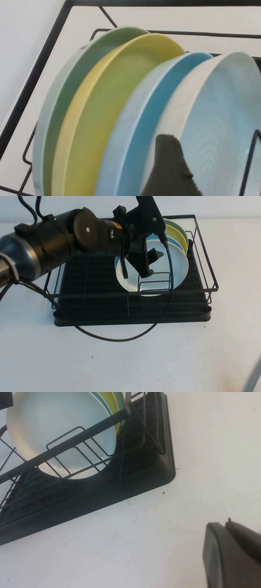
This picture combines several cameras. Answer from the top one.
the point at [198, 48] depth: 418 mm
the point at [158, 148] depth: 105 mm
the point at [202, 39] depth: 422 mm
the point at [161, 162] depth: 94 mm
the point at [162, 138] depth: 114 mm
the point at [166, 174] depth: 88 mm
